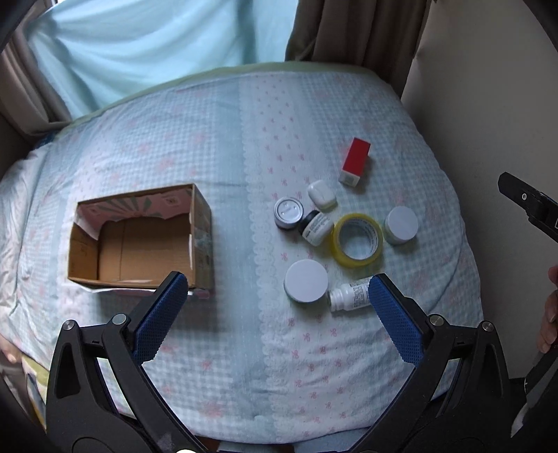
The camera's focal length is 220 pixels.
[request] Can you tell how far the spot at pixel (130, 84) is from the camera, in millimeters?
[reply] 738mm.
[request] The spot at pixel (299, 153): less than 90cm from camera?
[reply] Yes.
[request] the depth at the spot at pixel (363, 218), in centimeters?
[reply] 37.7cm.
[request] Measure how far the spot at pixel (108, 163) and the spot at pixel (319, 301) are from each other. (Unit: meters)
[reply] 0.672m.
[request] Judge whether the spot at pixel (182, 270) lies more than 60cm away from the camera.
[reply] No.
